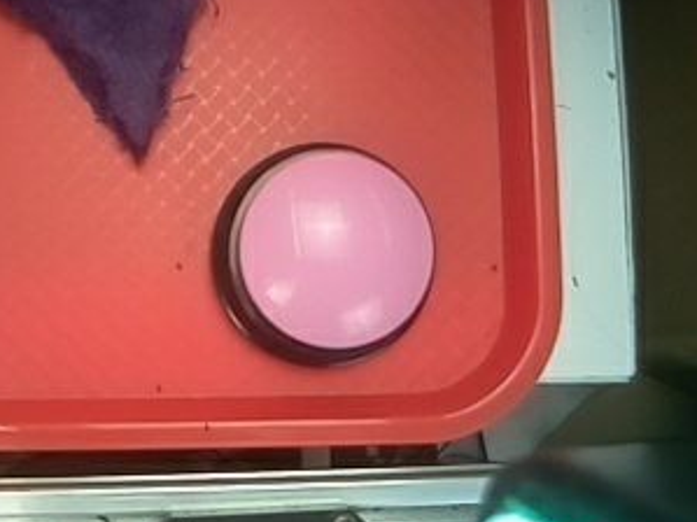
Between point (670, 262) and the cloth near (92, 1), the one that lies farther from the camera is point (670, 262).
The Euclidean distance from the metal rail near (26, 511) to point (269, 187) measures 15.0 cm.
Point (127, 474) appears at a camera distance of 28.3 cm.
